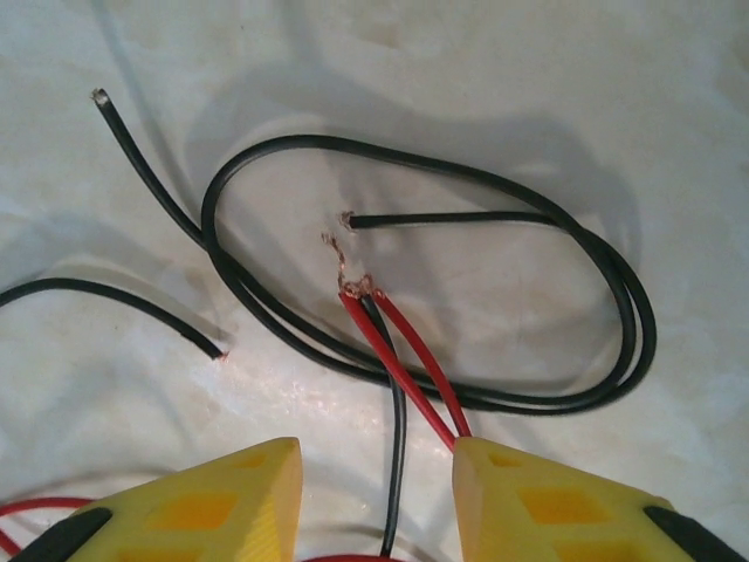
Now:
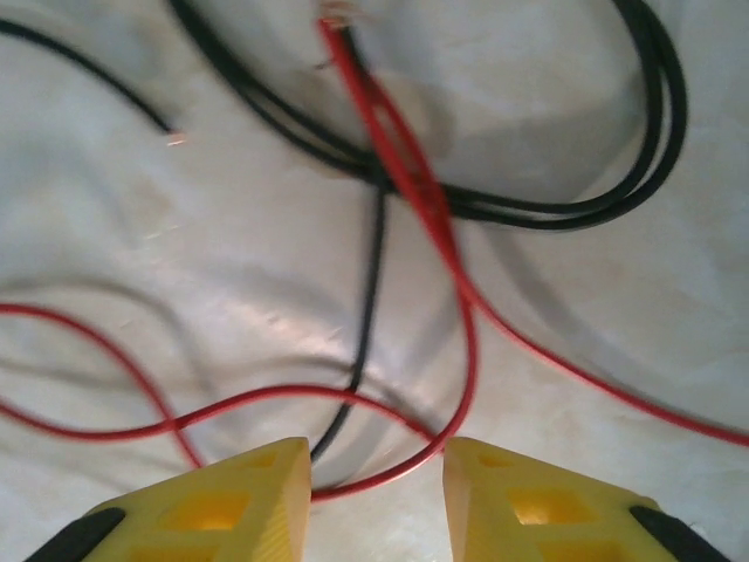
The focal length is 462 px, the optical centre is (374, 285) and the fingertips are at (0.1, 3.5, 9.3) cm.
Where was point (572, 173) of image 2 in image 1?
[566, 366]
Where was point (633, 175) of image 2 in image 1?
[620, 364]
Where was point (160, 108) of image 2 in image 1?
[209, 334]
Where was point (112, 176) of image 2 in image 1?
[169, 387]
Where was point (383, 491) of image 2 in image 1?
out of view
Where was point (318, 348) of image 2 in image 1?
[352, 517]
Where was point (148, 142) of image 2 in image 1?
[198, 361]
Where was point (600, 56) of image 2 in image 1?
[577, 278]
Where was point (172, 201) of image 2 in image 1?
[220, 406]
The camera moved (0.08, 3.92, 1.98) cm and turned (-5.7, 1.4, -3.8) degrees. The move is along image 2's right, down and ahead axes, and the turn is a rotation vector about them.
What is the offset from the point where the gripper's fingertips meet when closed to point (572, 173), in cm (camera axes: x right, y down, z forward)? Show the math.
Same point in image 1: (566, 366)
Lens distortion: small
With the camera's turn undone = (566, 366) rotated by (5.7, -1.4, 3.8) degrees = (546, 331)
Disparity in y = 331 - 173 = 158 px
Pixels from centre = 331 - 285 = 46 px
Depth = (focal length * move down - pixels from centre * move ahead) / disparity = (462 * 3.92 - 46 * 1.98) / 158 = (1811.04 - 91.08) / 158 = 1719.96 / 158 = 10.9 cm
Right of the camera = (x - centre x) * depth / focal length = (572 - 374) * 10.9 / 462 = 4.7 cm
Down from the camera = (y - centre y) * depth / focal length = (173 - 285) * 10.9 / 462 = -2.6 cm
From the fingertips = (right, down, depth) - fingertips = (4.7, -2.6, 10.9) - (0.1, 3.5, 9.3) = (4.6, -6.1, 1.6) cm
Between the fingers? no
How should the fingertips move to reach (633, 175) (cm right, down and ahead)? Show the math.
Same point in image 1: (620, 364)
Lens distortion: small
With the camera's turn undone = (620, 364) rotated by (5.7, -1.4, 3.8) degrees = (598, 332)
Disparity in y = 332 - 175 = 157 px
Pixels from centre = 332 - 285 = 47 px
Depth = (focal length * move down - pixels from centre * move ahead) / disparity = (462 * 3.92 - 47 * 1.98) / 157 = (1811.04 - 93.06) / 157 = 1717.98 / 157 = 10.9 cm
Right of the camera = (x - centre x) * depth / focal length = (633 - 374) * 10.9 / 462 = 6.1 cm
Down from the camera = (y - centre y) * depth / focal length = (175 - 285) * 10.9 / 462 = -2.6 cm
From the fingertips = (right, down, depth) - fingertips = (6.1, -2.6, 10.9) - (0.1, 3.5, 9.3) = (6.0, -6.1, 1.6) cm
Between the fingers? no
